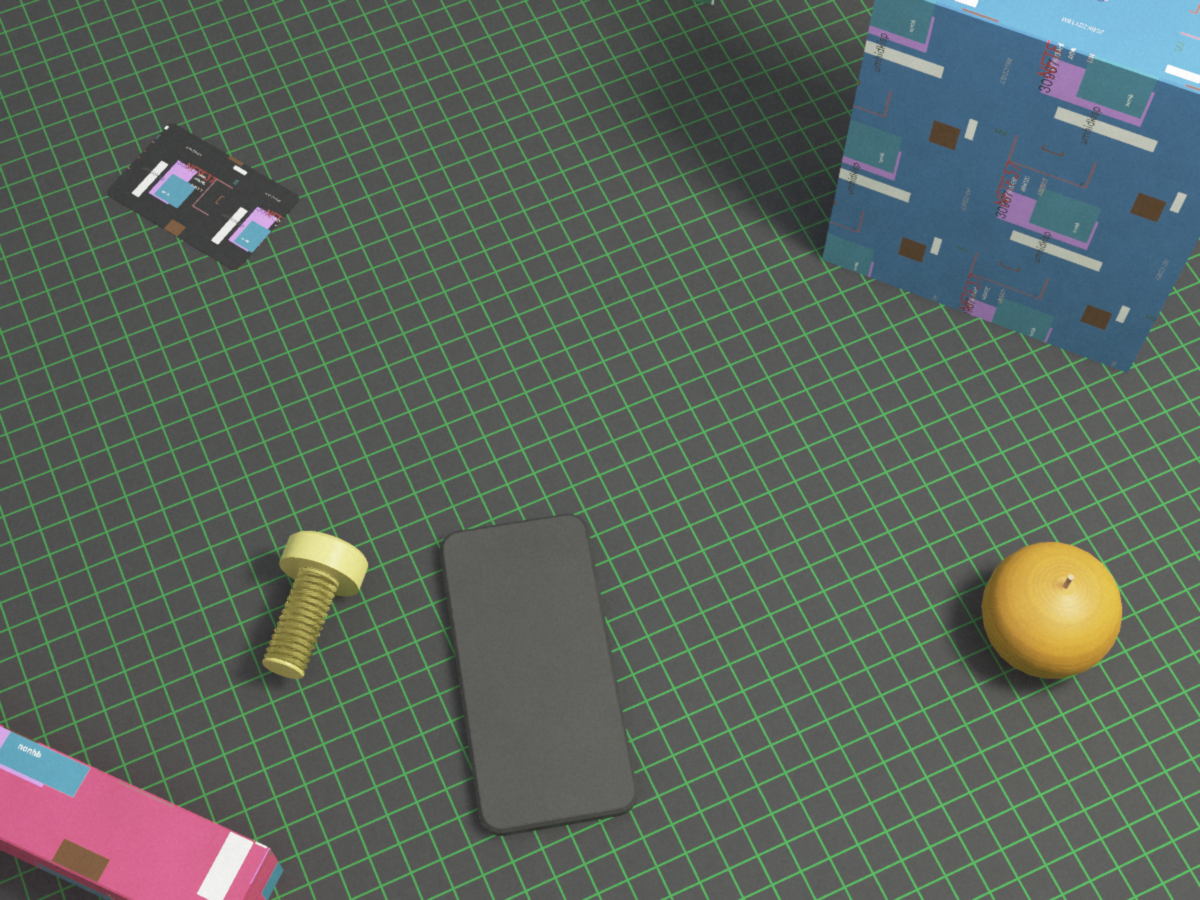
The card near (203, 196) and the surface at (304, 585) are 9 inches apart.
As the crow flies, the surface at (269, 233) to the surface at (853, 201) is 12 inches.
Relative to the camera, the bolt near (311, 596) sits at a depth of 32 inches.
